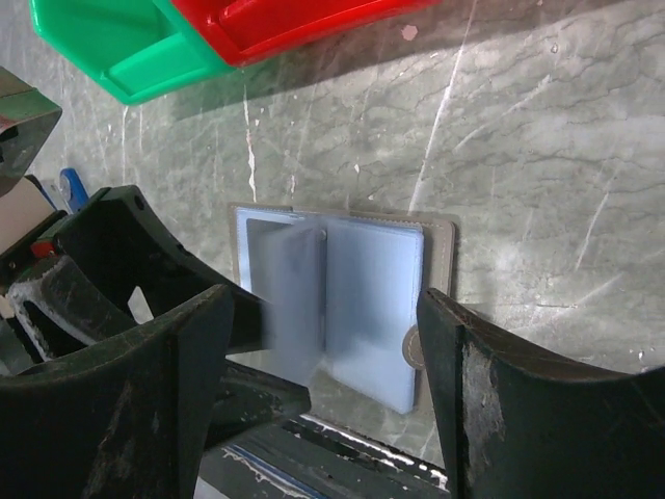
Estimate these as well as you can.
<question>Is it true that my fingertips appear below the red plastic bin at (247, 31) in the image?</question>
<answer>Yes.</answer>
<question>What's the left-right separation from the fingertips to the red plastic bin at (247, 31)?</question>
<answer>Estimate: 39 mm to the left.</answer>
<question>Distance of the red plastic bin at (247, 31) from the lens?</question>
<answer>That's 183 mm.</answer>
